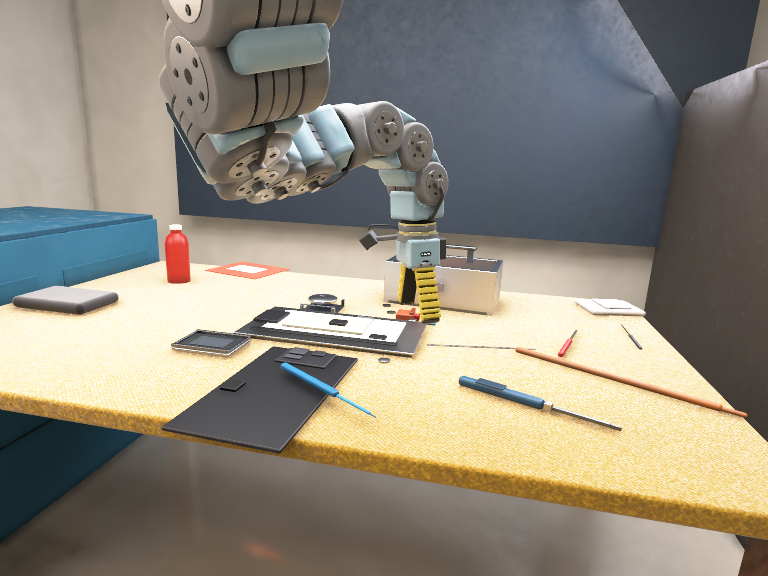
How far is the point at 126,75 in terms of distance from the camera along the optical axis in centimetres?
328.3

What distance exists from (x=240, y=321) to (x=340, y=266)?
1.91 metres

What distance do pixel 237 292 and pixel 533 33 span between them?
2.08 metres

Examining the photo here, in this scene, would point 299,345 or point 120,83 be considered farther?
point 120,83

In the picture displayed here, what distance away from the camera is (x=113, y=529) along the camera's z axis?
159.3 centimetres

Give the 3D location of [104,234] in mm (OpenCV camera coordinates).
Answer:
(-1038, -199, 1817)

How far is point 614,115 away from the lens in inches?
101.82

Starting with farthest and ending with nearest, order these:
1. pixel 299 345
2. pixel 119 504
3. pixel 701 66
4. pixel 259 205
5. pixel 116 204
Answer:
pixel 116 204, pixel 259 205, pixel 701 66, pixel 119 504, pixel 299 345

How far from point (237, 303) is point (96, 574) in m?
0.88

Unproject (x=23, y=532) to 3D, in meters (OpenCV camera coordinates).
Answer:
(-1.153, 0.782, 1.565)

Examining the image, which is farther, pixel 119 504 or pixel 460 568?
pixel 119 504

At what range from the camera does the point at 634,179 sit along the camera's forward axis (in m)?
2.64

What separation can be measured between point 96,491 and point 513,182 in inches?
95.88

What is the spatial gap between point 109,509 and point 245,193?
5.384ft

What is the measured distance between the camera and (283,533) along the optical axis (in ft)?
5.27

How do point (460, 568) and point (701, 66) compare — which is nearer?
point (460, 568)

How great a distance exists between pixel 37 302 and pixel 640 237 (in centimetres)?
275.1

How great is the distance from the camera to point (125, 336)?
123.5 centimetres

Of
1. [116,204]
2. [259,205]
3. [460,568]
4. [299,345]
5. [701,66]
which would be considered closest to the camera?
[299,345]

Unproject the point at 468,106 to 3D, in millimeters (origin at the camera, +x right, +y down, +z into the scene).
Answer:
(472, -1013, 2730)

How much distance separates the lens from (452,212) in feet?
9.47

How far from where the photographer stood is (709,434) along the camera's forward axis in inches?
34.67

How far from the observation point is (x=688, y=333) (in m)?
2.20
